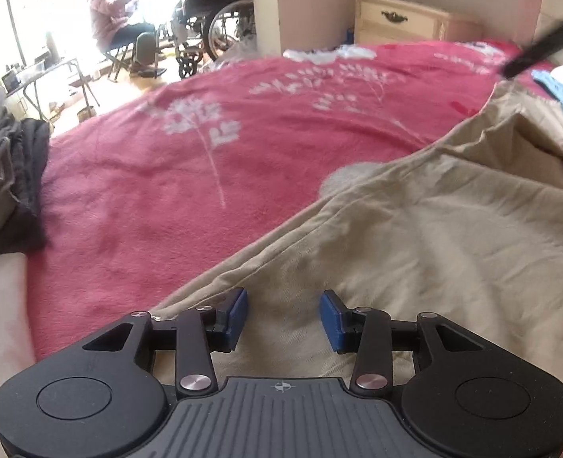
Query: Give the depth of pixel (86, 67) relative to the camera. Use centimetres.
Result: I'd estimate 200.3 centimetres.
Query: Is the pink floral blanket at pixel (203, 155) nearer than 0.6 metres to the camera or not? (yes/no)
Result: Yes
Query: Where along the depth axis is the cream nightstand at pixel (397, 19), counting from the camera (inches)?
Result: Approximately 38.7 inches.
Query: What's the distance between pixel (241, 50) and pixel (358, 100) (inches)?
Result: It comes to 57.3 inches.
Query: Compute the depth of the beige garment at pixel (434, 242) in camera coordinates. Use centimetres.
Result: The depth is 17.4 centimetres.
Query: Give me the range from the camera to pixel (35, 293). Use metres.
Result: About 0.174 metres from the camera.
